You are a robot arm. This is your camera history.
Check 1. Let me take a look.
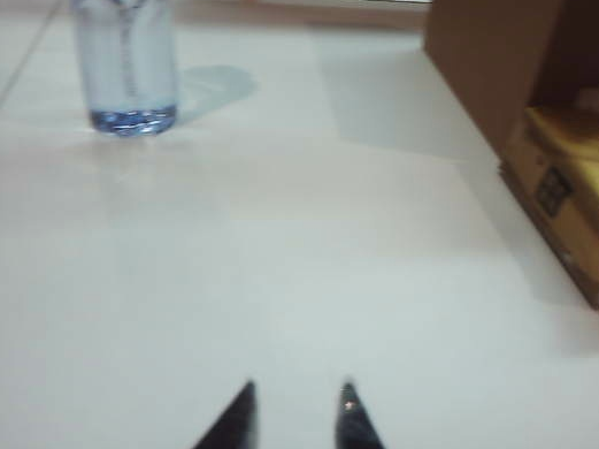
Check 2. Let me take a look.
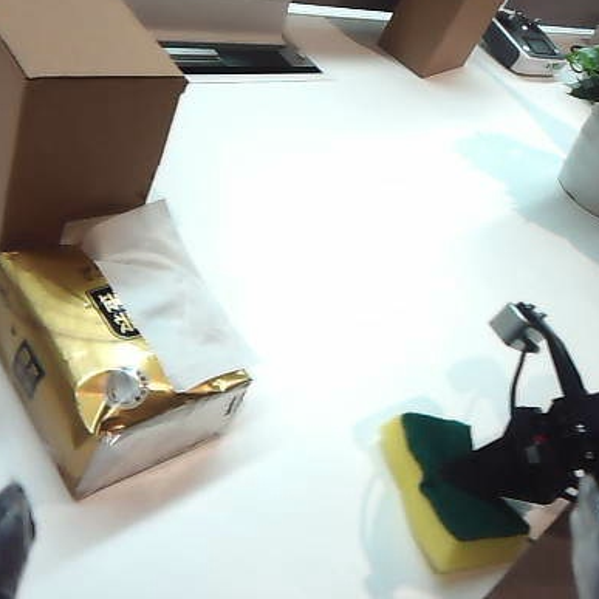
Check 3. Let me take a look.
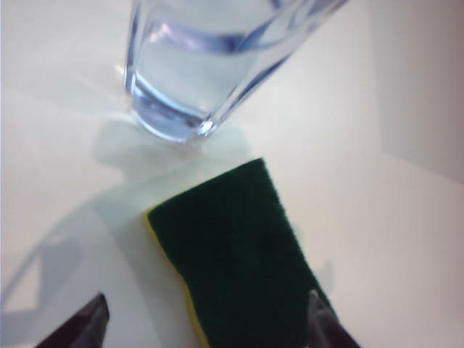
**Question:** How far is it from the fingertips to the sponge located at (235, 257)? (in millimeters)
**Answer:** 75 millimeters

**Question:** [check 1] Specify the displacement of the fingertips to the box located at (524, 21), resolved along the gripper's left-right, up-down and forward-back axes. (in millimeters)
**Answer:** 130 millimeters to the right, 6 millimeters up, 323 millimeters forward

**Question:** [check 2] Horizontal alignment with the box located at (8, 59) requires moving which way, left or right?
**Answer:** Left

